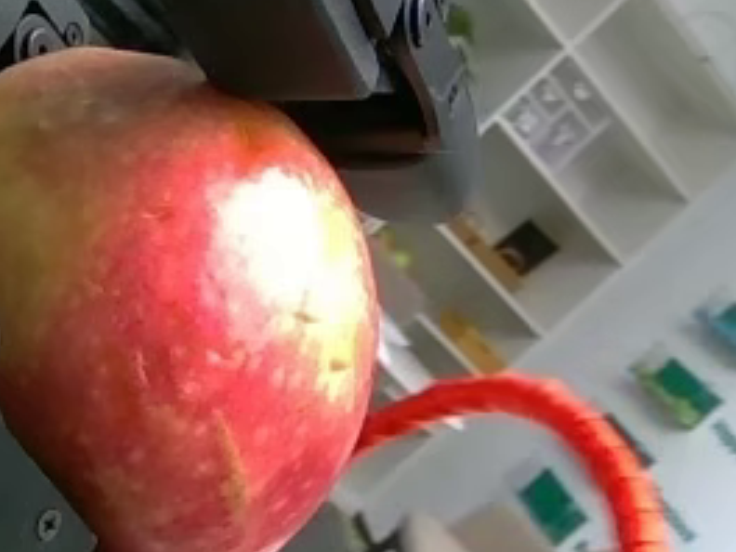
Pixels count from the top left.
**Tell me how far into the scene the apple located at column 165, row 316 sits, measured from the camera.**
Roughly 0.12 metres from the viewpoint.

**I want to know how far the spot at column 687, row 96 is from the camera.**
It's roughly 4.15 metres from the lens.

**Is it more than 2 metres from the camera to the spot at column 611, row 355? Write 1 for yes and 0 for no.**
1

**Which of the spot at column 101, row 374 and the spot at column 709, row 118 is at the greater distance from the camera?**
The spot at column 709, row 118, it's more distant.

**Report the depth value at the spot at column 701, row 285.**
I'd say 3.88 metres.

